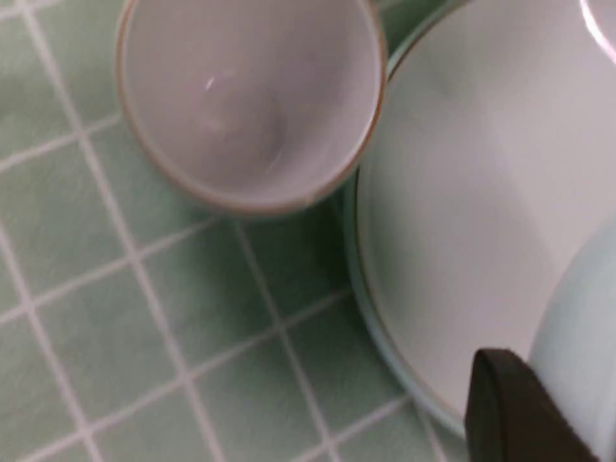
> Work out how far the small cup located at (246, 96) is from the camera's viewpoint.
It's 22.6 centimetres away.
> What's the range from the camera to the spot located at (471, 192)?
Around 23.3 centimetres.
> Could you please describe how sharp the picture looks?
The picture is soft and somewhat blurry.
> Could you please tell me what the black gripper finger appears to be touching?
A smooth, pale blue-green object
> Please estimate how far the spot located at (606, 302) lies from the spot located at (471, 192).
They're about 14.1 centimetres apart.
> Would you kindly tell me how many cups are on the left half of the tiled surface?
One
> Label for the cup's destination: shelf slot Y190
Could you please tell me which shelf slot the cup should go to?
Shelf slot Y190
